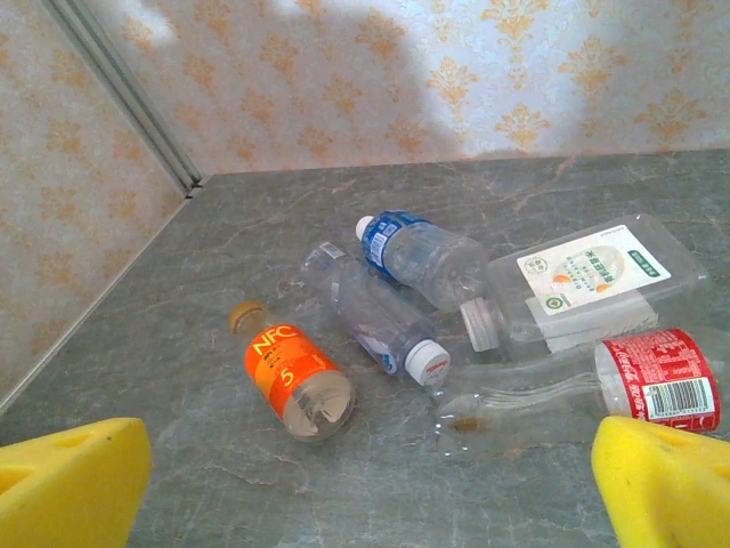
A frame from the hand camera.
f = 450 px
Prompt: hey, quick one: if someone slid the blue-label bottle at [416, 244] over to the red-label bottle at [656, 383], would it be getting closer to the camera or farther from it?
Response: closer

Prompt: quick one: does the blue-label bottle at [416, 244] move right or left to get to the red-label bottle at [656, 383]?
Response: right

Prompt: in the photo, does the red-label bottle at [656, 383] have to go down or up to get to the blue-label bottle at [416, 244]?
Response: up

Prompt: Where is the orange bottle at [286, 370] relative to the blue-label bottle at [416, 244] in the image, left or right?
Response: left

